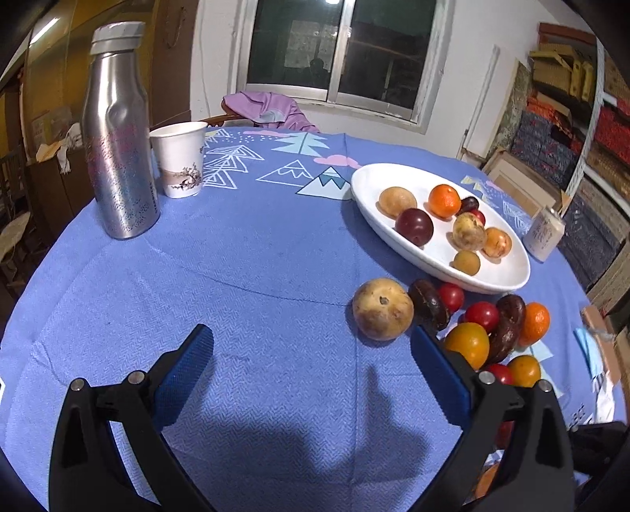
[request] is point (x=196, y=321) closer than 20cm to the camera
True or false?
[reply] true
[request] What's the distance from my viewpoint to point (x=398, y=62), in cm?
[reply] 102.2cm
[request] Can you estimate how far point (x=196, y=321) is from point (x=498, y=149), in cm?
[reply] 180.8cm
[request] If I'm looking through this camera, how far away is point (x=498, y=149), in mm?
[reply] 1121mm
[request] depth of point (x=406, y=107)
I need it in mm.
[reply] 1219mm
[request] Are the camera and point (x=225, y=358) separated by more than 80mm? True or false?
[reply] true
